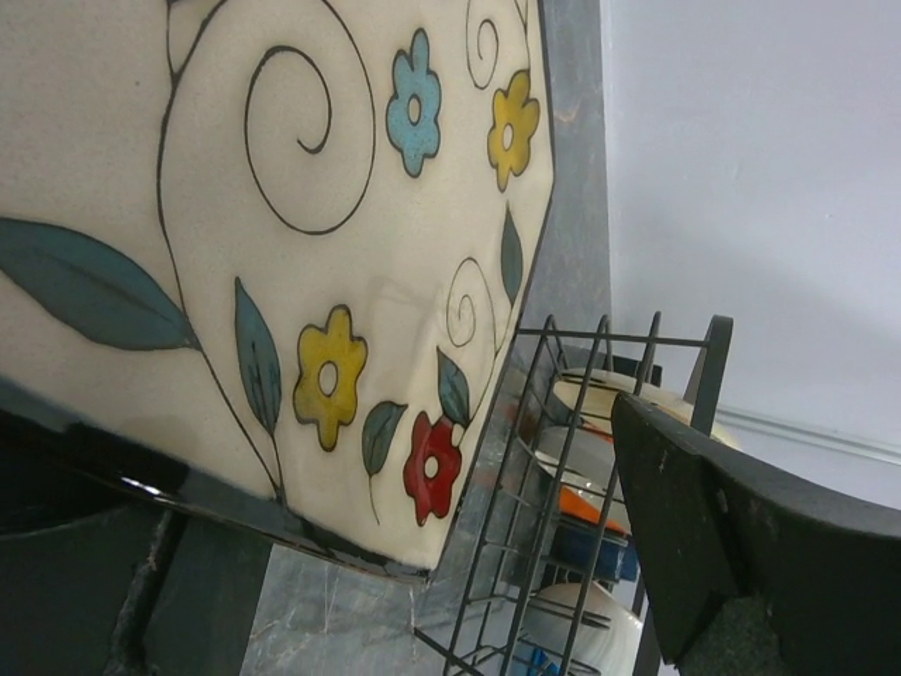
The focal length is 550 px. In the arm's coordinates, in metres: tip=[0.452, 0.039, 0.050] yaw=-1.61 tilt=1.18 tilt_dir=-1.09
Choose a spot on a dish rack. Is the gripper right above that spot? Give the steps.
Dish rack: pixel (511, 573)
Where the gripper would land: (347, 384)
Gap right in the picture ≈ 0.224 m
Gap up in the picture ≈ -0.293 m
Picture right, in the arm's axes = (cos(yaw), sin(yaw)) = (cos(-1.61), sin(-1.61)) = (-0.039, -0.999)
Picture up, in the arm's axes = (-sin(yaw), cos(yaw)) = (0.999, -0.039)
Move = gap right · picture right + gap up · picture up = 0.224 · (-0.039, -0.999) + (-0.293) · (0.999, -0.039) = (-0.301, -0.212) m
New position = tip + move = (0.452, 0.039) + (-0.301, -0.212) = (0.151, -0.173) m
Length of the move = √((-0.301)² + (-0.212)²) = 0.368 m
Lined up (within 0.02 m)? 0.368 ≥ 0.02, so no
